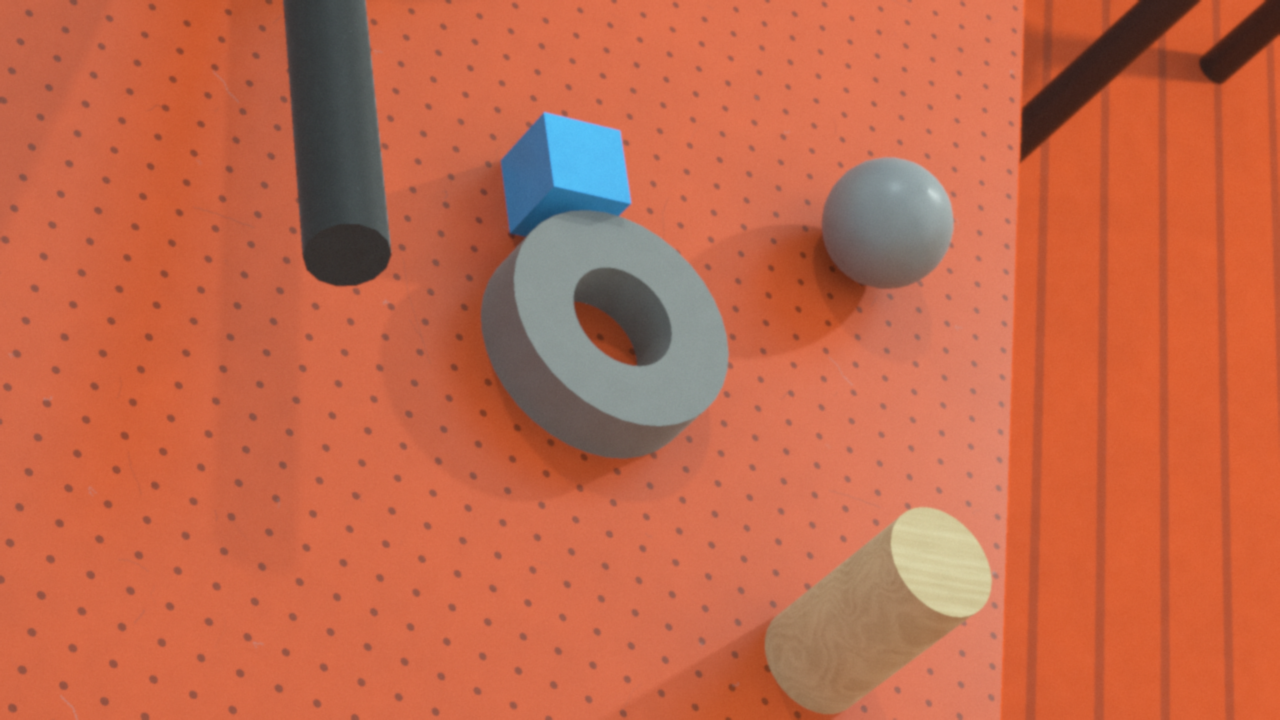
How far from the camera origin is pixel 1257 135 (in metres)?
2.56

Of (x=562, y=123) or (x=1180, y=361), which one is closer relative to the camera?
(x=562, y=123)

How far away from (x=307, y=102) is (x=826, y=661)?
0.21 m

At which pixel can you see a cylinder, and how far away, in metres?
[878, 610], 0.858 metres

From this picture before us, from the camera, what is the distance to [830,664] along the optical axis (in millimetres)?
877

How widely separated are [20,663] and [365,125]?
16.1cm

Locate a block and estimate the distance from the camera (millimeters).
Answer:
(563, 172), 912 millimeters

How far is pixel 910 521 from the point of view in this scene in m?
0.86

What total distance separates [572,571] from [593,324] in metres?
0.08

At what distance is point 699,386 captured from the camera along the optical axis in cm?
90.6

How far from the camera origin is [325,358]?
0.86 m

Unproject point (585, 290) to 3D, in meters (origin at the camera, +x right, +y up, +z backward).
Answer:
(-0.015, 0.020, -0.920)

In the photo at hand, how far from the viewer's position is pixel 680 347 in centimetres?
91.0

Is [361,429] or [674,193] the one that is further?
[674,193]

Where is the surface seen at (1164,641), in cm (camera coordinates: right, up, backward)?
(35.6, -19.1, -220.1)

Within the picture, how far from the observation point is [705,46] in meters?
1.01

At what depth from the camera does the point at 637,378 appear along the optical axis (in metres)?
0.90

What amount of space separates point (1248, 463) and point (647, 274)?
1495 millimetres

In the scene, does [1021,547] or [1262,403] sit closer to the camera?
[1021,547]
